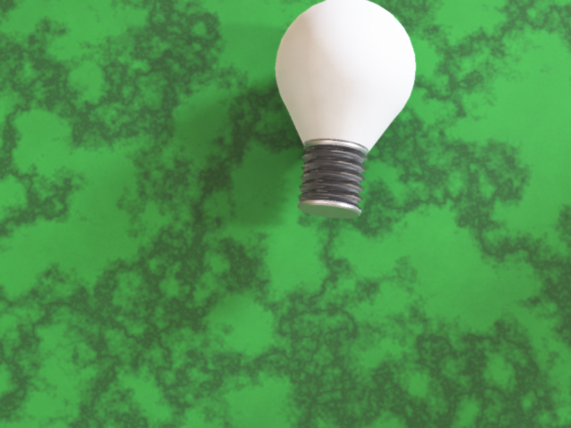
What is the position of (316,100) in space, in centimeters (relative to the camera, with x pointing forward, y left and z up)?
(36.3, -1.2, 4.3)

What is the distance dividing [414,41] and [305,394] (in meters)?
0.158

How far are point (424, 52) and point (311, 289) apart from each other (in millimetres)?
115

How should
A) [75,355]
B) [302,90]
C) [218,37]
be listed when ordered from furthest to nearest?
1. [218,37]
2. [75,355]
3. [302,90]

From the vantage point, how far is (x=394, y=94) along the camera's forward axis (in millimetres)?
366

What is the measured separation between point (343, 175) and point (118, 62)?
4.62 inches

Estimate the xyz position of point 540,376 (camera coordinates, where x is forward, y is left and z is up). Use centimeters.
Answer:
(38.9, -10.4, -6.6)

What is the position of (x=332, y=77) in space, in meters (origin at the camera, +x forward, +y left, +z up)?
(0.357, -0.018, 0.051)

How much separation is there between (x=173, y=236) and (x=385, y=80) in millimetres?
111

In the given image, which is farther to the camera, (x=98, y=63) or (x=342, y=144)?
(x=98, y=63)

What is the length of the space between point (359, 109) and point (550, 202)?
99mm

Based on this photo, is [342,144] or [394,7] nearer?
[342,144]

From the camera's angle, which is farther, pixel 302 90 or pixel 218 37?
pixel 218 37

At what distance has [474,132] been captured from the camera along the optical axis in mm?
408

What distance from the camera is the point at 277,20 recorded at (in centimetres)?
41.7

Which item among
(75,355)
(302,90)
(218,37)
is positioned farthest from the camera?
(218,37)

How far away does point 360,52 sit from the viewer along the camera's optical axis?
0.356m

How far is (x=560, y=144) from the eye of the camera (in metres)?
0.407

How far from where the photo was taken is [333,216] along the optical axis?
14.98 inches

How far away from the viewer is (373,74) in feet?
1.175

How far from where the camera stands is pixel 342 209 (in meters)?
0.364

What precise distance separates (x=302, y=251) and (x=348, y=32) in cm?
9.5

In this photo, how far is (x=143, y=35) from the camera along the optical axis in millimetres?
416
